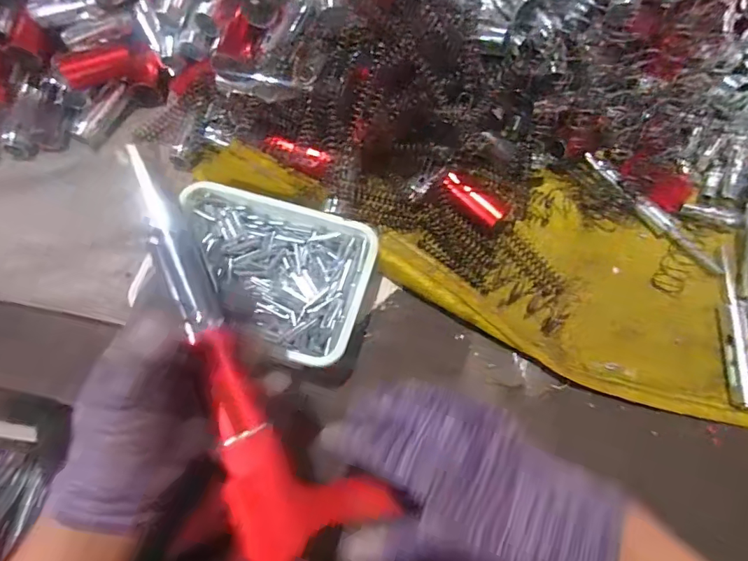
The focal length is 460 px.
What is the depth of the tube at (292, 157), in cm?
39.7
